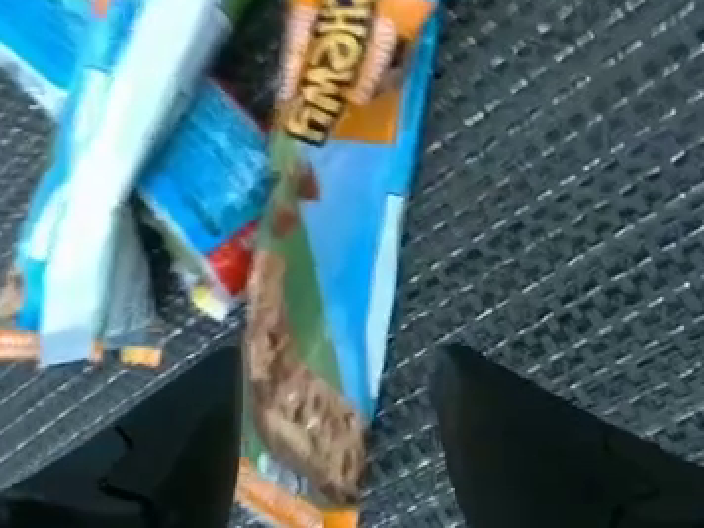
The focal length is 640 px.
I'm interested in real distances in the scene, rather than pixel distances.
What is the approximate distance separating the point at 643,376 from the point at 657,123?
4.9 cm

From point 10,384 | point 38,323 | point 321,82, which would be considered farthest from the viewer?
point 10,384

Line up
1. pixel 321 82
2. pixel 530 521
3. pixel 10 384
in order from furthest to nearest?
1. pixel 10 384
2. pixel 321 82
3. pixel 530 521

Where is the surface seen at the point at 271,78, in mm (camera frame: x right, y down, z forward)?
(-19, -43, 147)

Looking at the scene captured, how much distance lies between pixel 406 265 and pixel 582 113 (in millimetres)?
47

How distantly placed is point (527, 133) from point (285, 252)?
0.055 meters

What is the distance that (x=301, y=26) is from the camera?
0.412 ft

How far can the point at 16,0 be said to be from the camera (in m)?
0.149

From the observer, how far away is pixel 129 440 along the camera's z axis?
0.068m

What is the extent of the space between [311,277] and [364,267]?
0.039 feet

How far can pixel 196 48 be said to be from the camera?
5.06 inches

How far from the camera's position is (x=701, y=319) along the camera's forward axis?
0.128m

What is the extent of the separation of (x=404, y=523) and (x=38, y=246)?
0.344 ft

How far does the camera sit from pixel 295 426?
5.19 inches

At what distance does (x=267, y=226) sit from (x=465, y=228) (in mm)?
43

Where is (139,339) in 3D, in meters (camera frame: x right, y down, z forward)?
(-0.055, 0.019, 0.160)

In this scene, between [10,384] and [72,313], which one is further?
[10,384]

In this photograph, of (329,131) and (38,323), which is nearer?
(329,131)

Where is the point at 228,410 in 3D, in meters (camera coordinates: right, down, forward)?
(-0.017, 0.020, 0.087)

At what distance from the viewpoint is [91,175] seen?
5.13 inches

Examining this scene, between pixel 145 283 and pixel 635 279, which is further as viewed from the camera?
pixel 145 283

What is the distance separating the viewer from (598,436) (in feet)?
0.244

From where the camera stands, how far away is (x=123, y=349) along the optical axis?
0.542 ft
